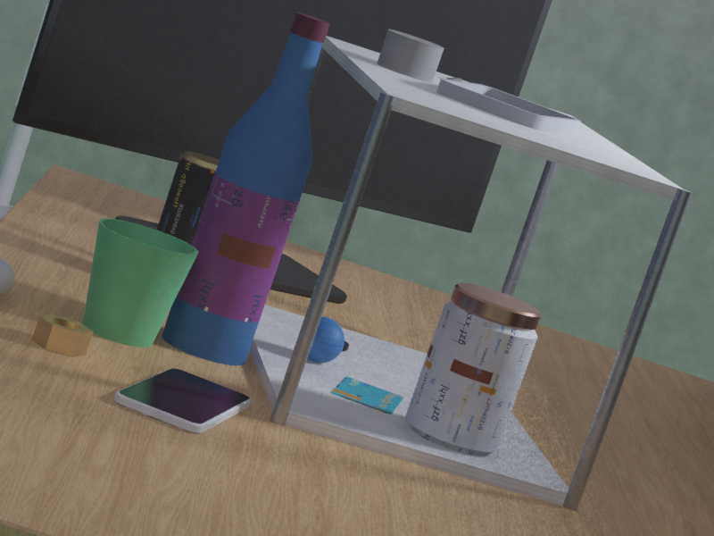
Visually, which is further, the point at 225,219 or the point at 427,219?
the point at 427,219

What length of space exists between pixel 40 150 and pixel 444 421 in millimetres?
3073

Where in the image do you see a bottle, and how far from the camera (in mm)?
(249, 211), 1975 mm

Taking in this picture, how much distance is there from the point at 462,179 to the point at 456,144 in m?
0.043

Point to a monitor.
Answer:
[231, 56]

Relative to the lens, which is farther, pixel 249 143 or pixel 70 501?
pixel 249 143

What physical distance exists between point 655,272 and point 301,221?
10.197 ft

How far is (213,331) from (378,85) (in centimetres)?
27.1

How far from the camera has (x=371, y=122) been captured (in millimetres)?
1821

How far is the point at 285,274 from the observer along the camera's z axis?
2464 millimetres

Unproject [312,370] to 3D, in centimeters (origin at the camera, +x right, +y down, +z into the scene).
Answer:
(-3.8, 8.9, 204.6)

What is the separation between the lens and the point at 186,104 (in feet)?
7.818

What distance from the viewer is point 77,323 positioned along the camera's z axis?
1.874 metres

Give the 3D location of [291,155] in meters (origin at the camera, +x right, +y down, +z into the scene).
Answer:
(-0.055, -0.094, 1.973)

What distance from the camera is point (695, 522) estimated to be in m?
2.015

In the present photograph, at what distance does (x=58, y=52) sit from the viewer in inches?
90.27

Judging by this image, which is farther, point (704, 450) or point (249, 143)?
point (704, 450)

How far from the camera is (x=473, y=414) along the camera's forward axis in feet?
6.283

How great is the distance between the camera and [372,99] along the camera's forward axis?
2.496 metres
